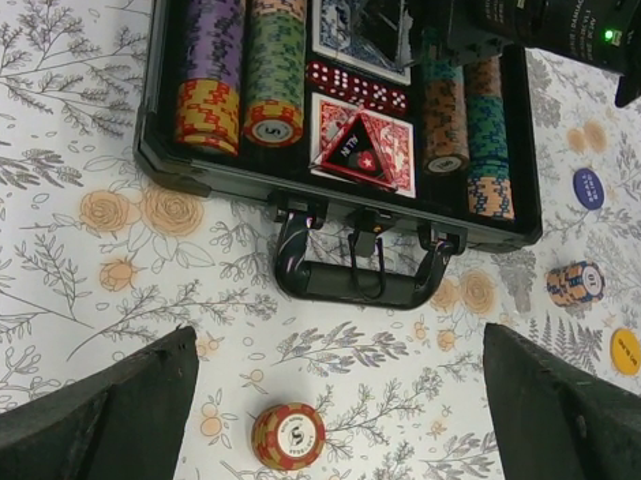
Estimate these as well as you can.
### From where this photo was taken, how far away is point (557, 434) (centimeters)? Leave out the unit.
9.4

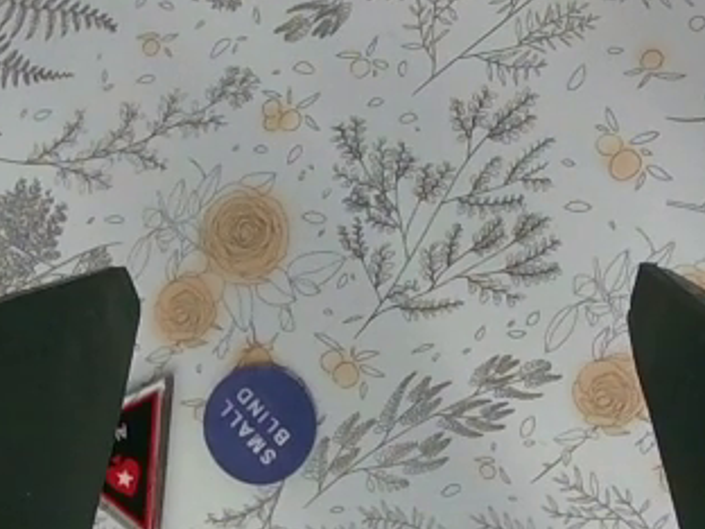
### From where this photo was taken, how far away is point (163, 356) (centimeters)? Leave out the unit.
38.5

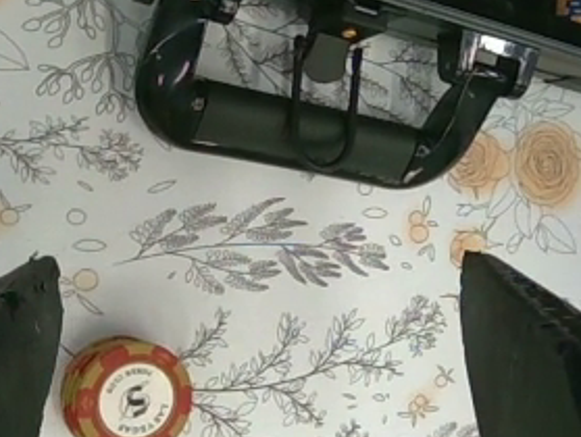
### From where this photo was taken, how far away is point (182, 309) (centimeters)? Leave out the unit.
30.6

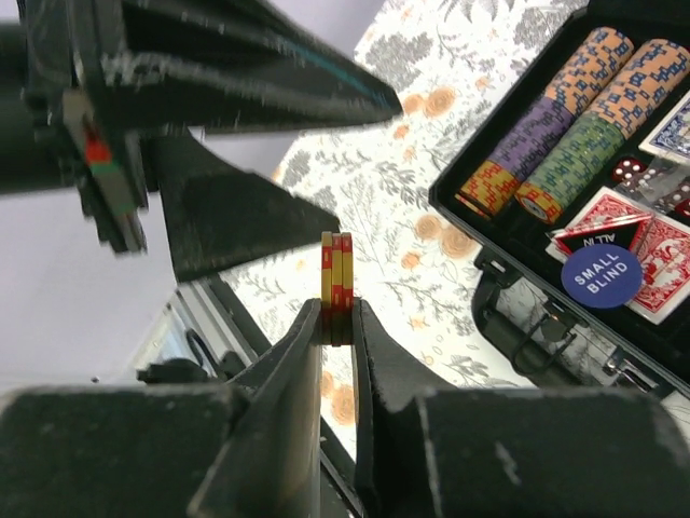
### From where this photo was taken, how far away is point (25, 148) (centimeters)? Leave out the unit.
13.1

